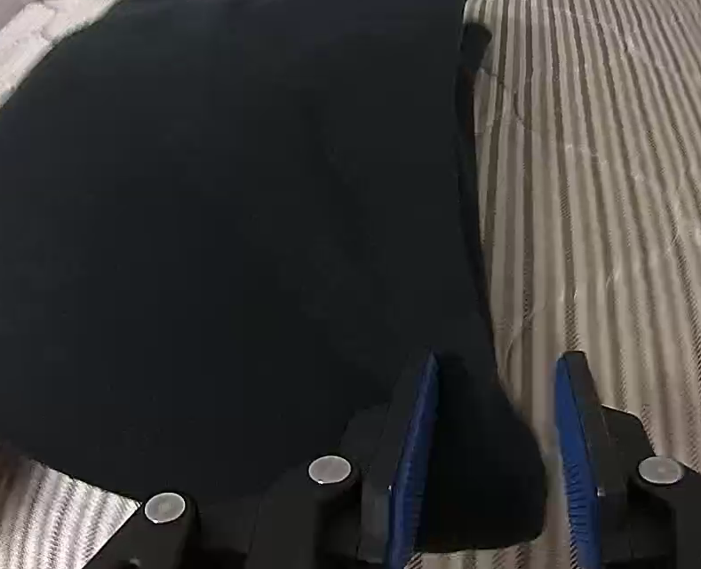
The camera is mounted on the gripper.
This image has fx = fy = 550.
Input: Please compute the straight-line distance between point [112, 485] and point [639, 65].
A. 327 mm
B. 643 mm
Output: A.
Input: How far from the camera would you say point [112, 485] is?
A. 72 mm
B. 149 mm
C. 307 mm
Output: B.
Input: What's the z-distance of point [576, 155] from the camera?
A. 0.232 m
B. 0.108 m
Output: A.
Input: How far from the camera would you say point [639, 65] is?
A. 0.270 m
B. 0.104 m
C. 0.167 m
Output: A.
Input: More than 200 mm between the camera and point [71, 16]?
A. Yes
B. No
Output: A.
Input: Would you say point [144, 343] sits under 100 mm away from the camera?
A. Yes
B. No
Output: B.
